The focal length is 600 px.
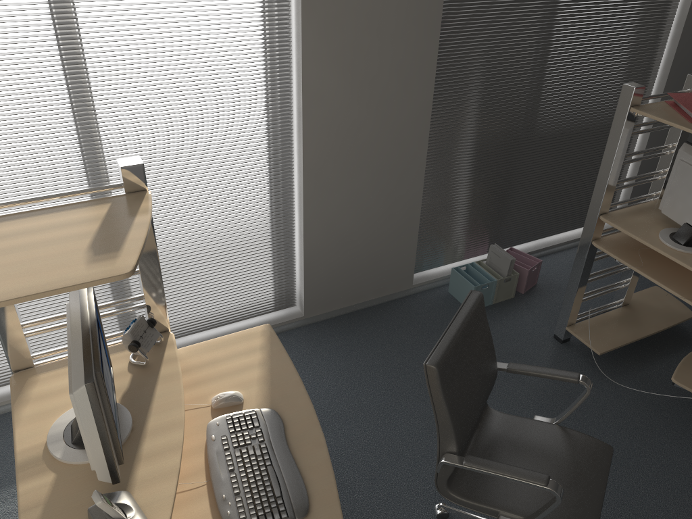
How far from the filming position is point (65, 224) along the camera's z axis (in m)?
1.75

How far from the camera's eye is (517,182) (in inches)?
163

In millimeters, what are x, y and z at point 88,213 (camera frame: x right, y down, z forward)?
(-774, -139, 1805)

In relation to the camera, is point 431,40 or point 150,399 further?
point 431,40

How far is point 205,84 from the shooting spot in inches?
110

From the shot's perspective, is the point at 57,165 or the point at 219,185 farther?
the point at 219,185

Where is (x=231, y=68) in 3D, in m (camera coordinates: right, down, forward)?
(-0.54, -0.90, 2.82)

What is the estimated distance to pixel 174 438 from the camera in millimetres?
1829

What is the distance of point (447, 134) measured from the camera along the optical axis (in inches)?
143

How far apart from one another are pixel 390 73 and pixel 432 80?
28 cm

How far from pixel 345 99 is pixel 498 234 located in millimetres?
1749

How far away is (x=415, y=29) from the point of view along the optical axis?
3098 mm

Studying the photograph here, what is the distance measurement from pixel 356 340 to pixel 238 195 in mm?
1133

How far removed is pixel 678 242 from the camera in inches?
115

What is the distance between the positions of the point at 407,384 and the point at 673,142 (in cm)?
194

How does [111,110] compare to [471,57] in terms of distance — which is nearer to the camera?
[111,110]

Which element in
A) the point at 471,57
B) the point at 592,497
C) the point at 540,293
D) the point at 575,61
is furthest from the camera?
the point at 540,293

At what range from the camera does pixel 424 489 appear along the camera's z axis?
2.74 meters

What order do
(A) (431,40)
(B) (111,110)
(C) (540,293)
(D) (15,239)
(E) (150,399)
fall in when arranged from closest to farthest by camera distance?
(D) (15,239)
(E) (150,399)
(B) (111,110)
(A) (431,40)
(C) (540,293)

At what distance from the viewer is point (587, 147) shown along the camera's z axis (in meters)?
4.29

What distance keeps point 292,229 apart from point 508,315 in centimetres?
152

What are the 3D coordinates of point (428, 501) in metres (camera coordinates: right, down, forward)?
(0.37, 1.09, 2.69)
